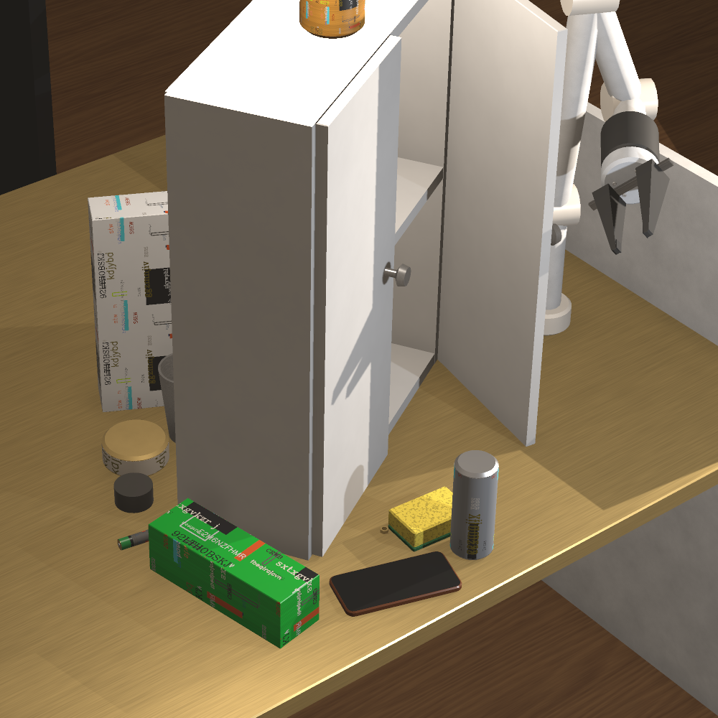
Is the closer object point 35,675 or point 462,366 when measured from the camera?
point 35,675

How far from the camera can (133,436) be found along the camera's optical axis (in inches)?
117.05

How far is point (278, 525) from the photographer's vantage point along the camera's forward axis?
2.823 meters

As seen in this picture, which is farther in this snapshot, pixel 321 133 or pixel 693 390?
pixel 693 390

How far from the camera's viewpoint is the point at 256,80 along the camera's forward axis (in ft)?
8.424

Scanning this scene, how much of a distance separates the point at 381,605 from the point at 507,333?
16.74 inches

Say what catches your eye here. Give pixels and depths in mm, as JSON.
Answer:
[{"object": "battery", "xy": [133, 540], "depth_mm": 2841}, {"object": "cap", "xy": [133, 492], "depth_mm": 2894}]

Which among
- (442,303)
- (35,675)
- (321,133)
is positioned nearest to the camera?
(321,133)

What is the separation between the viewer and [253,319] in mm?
2662

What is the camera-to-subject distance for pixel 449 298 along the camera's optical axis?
3097mm

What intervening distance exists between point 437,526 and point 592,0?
67.1 centimetres

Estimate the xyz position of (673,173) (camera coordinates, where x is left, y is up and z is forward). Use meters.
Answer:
(-0.425, 0.251, 3.169)

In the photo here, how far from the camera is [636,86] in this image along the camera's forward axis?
9.892 feet

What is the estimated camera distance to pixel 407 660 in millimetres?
3614

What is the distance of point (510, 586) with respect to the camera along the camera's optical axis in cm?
282.2

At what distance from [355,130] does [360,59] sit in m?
0.089

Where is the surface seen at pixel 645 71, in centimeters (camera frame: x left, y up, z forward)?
(-63.4, 63.7, 518.4)

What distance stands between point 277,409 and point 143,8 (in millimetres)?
2830
